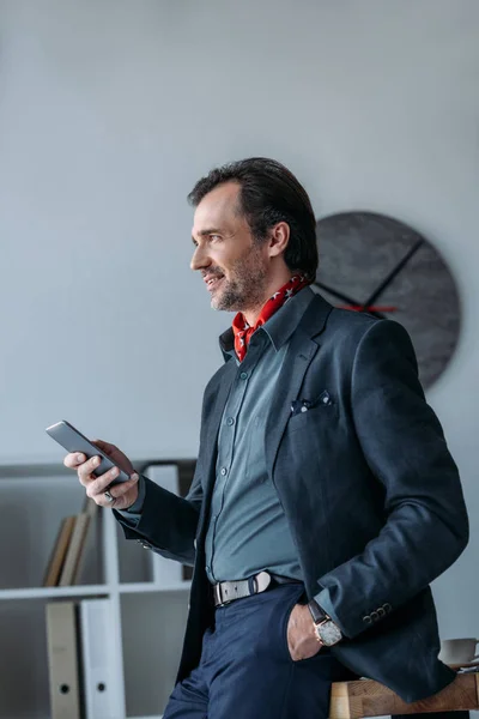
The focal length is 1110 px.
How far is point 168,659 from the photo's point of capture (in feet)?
11.6

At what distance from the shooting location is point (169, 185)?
3791mm

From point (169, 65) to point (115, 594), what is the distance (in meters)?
1.84

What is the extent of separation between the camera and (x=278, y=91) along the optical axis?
3893 millimetres

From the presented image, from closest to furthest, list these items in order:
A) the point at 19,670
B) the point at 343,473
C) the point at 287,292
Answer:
1. the point at 343,473
2. the point at 287,292
3. the point at 19,670

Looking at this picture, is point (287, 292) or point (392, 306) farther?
point (392, 306)

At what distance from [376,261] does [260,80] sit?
0.76 metres

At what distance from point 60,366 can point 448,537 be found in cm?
214

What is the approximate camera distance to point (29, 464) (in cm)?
321

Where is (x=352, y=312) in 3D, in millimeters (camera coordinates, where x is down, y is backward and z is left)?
(-83, -1939, -198)

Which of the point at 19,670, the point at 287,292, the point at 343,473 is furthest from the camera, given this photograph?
the point at 19,670

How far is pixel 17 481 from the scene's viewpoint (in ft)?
11.7

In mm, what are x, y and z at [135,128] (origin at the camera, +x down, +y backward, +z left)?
(-790, -3801, 355)

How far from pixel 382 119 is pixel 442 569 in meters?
2.52

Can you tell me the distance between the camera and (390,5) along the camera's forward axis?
398 cm

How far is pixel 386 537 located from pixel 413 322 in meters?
2.12

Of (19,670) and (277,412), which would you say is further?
(19,670)

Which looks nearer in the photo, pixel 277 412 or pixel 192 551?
pixel 277 412

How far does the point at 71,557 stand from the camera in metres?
3.26

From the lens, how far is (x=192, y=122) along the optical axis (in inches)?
151

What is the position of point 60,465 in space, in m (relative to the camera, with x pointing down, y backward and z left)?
(0.31, -3.27, 0.53)

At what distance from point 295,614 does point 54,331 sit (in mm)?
2114

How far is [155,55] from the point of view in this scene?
12.7ft
